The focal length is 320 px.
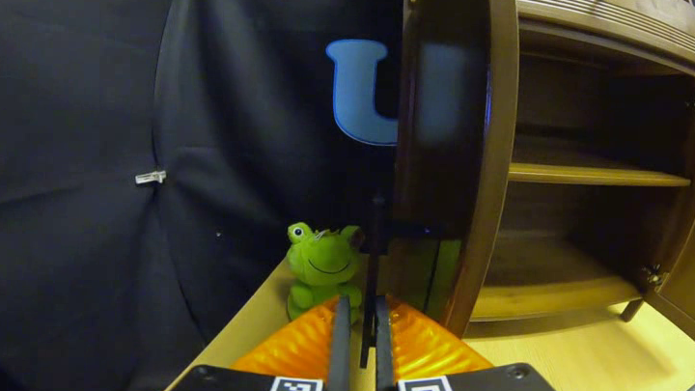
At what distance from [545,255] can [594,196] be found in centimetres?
26.0

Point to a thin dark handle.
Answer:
(374, 256)

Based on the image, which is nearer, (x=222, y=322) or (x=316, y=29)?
(x=316, y=29)

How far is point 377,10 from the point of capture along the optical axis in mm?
671

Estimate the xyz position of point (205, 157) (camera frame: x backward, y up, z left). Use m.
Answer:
(-0.843, 0.114, 0.424)

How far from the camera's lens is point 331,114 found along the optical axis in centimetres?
79.1

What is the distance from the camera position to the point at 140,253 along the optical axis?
29.21 inches

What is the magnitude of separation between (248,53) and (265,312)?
742 millimetres

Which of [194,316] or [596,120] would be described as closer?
[596,120]

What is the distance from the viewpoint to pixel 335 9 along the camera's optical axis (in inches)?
26.91

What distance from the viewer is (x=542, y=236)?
73.6 cm

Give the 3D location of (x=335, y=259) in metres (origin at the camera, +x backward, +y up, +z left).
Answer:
(-0.545, -0.131, 0.022)

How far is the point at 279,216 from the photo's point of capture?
92.5 centimetres

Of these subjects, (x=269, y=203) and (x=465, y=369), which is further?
(x=269, y=203)

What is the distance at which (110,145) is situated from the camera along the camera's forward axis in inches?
23.32

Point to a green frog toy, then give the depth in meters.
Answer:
(321, 265), 0.541 meters

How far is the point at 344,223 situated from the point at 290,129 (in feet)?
1.135

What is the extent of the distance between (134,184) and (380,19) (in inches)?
32.93

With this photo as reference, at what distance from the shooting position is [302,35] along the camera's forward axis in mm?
719
